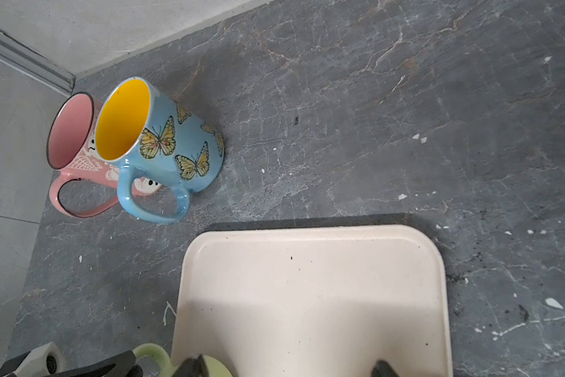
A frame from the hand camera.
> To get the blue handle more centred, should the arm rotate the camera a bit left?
yes
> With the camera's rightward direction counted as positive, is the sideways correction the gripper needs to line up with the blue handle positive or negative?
negative
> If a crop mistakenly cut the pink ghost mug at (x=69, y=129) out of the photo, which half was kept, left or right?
right
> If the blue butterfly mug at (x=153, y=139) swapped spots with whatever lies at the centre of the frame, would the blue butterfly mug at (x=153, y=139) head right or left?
right
